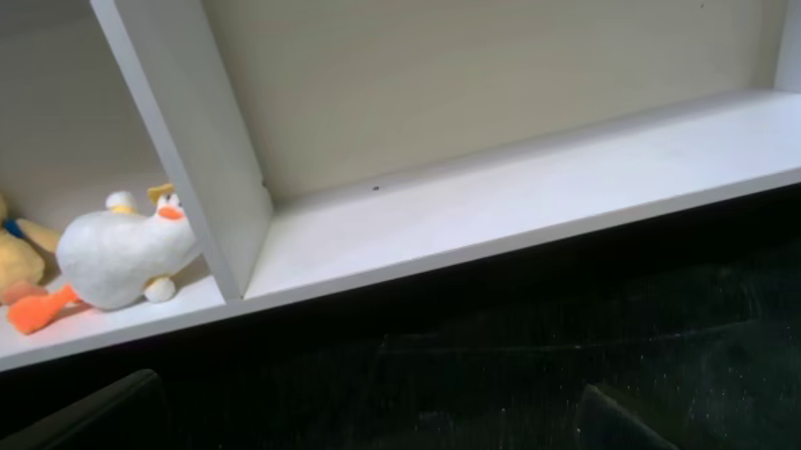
The white divider at pixel (x=157, y=31) would fall on which page of a book spread, left or right, if the image is printed as-is?
Left.
Swinging the camera to the left, is the white divider at pixel (x=157, y=31) lost from view earlier or later than the middle of the current shot?
Later.
